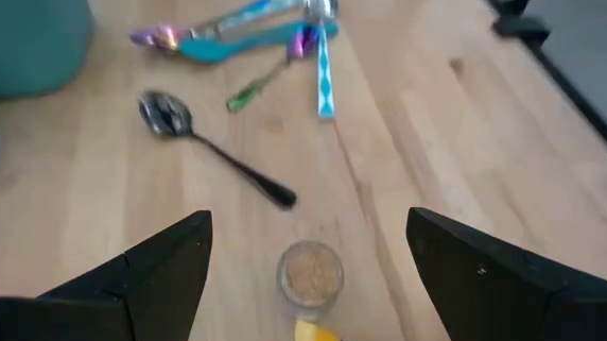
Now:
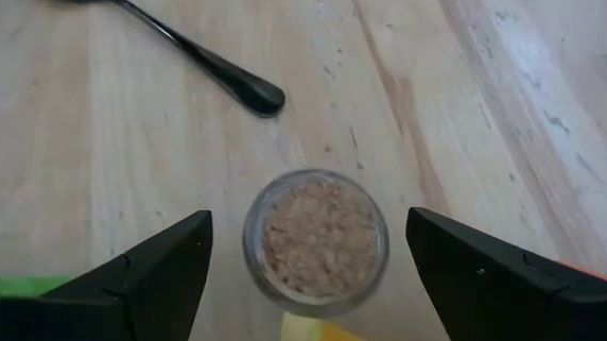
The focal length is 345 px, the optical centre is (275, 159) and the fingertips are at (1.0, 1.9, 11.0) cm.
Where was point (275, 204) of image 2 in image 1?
[291, 257]
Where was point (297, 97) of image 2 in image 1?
[304, 196]
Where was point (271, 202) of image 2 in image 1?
[289, 256]
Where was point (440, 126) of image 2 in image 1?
[389, 215]
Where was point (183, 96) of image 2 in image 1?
[237, 196]
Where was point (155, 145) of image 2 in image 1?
[221, 225]
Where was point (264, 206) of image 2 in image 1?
[286, 258]
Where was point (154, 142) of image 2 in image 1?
[221, 224]
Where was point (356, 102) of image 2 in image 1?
[339, 200]
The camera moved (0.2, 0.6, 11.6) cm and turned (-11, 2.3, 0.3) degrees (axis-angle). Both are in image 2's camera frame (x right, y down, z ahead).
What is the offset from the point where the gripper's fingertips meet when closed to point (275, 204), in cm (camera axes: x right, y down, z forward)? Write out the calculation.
Same point in image 1: (291, 257)
Lens distortion: small
Corrected for the turn = (291, 257) rotated by (11, -2.3, -0.3) degrees = (277, 188)
Shift in y = 188 - 204 = -16 px
Pixels from centre = 188 - 159 = 29 px
Depth = (focal length * move down - pixels from centre * move ahead) / shift = (345 * 0.6 - 29 * 11.6) / (-16) = (207 - 336.4) / (-16) = -129.4 / (-16) = 8.1 cm
Right of the camera = (x - centre x) * depth / focal length = (275 - 275) * 8.1 / 345 = 0.0 cm
Down from the camera = (y - centre y) * depth / focal length = (204 - 159) * 8.1 / 345 = 1.1 cm
From the fingertips = (right, down, depth) - fingertips = (0.0, 1.1, 8.1) - (1.0, 1.9, 11.0) = (-1.0, -0.8, -2.9) cm
Between the fingers? maybe
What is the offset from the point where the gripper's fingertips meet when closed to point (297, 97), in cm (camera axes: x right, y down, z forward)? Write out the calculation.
Same point in image 1: (304, 196)
Lens distortion: small
Corrected for the turn = (304, 196) rotated by (11, -2.3, -0.3) degrees = (290, 129)
Shift in y = 129 - 97 = 32 px
Pixels from centre = 129 - 159 = -30 px
Depth = (focal length * move down - pixels from centre * move ahead) / shift = (345 * 0.6 - (-30) * 11.6) / 32 = (207 - (-348)) / 32 = 555 / 32 = 17.3 cm
Right of the camera = (x - centre x) * depth / focal length = (297 - 275) * 17.3 / 345 = 1.1 cm
Down from the camera = (y - centre y) * depth / focal length = (97 - 159) * 17.3 / 345 = -3.1 cm
From the fingertips = (right, down, depth) - fingertips = (1.1, -3.1, 17.3) - (1.0, 1.9, 11.0) = (0.1, -5.0, 6.3) cm
Between the fingers? no
